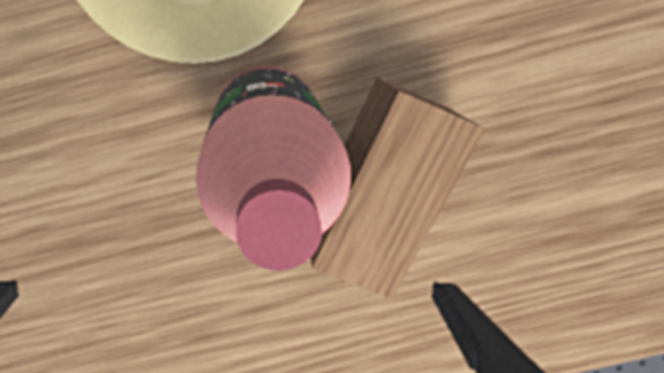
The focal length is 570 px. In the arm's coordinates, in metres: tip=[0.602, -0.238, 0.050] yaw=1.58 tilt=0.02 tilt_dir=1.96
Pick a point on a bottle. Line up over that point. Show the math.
Bottle: at (266, 154)
Where the gripper would land: (235, 186)
Error right in the image: about 0.012 m
Error up in the image: about 0.013 m
Image right, in the arm's axes = (cos(yaw), sin(yaw)) = (cos(1.58), sin(1.58)) = (-0.009, 1.000)
Image up, in the arm's axes = (-sin(yaw), cos(yaw)) = (-1.000, -0.009)
Move = error right * image right + error up * image up = 0.012 * (-0.009, 1.000) + 0.013 * (-1.000, -0.009) = (-0.013, 0.012) m
Target = tip + move = (0.602, -0.238) + (-0.013, 0.012) = (0.589, -0.226) m
Distance to move = sqrt((-0.013)^2 + 0.012^2) = 0.018 m
Already lined up (within 0.02 m)? 0.018 < 0.02, so yes
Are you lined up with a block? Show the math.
Block: at (393, 185)
Where the gripper would land: (235, 186)
Error right in the image: about 0.089 m
Error up in the image: about -0.034 m
Image right, in the arm's axes = (cos(yaw), sin(yaw)) = (cos(1.58), sin(1.58)) = (-0.009, 1.000)
Image up, in the arm's axes = (-sin(yaw), cos(yaw)) = (-1.000, -0.009)
Move = error right * image right + error up * image up = 0.089 * (-0.009, 1.000) + (-0.034) * (-1.000, -0.009) = (0.033, 0.089) m
Target = tip + move = (0.602, -0.238) + (0.033, 0.089) = (0.635, -0.149) m
Distance to move = sqrt(0.033^2 + 0.089^2) = 0.095 m
Lined up (within 0.02 m)? 0.095 >= 0.02, so no
